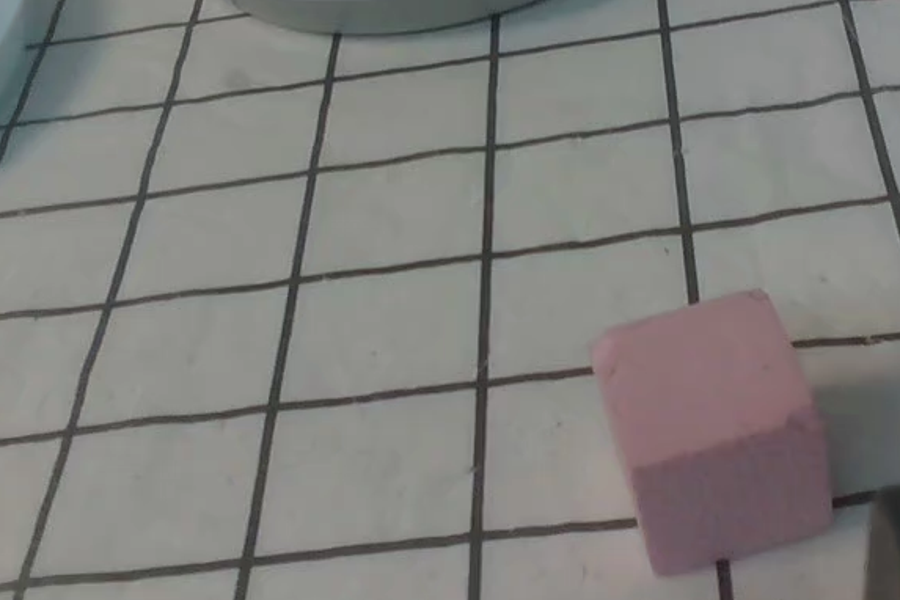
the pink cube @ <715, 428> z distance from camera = 247 mm.
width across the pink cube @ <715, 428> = 34 mm.
